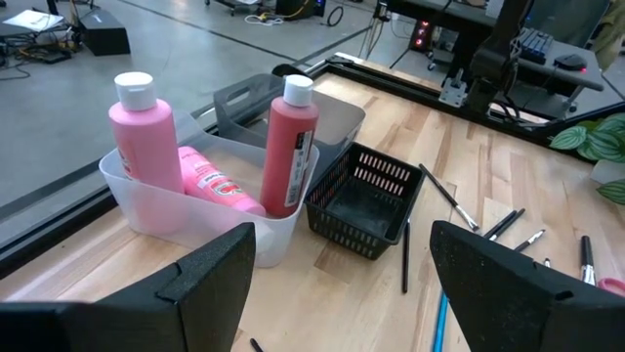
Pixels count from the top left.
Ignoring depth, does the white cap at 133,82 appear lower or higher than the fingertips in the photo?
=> Higher
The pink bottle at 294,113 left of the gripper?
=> Yes
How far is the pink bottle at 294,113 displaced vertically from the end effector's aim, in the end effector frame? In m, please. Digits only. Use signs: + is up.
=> 0.010
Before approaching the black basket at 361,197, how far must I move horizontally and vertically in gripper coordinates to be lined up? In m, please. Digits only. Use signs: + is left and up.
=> (-0.055, -0.122)
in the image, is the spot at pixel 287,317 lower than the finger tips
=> Yes
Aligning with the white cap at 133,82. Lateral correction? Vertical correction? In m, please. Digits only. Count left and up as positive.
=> (0.155, 0.042)
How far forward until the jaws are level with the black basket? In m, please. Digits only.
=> 0.316
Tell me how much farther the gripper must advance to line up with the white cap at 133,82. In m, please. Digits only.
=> 0.162
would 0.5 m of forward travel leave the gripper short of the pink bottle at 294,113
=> No
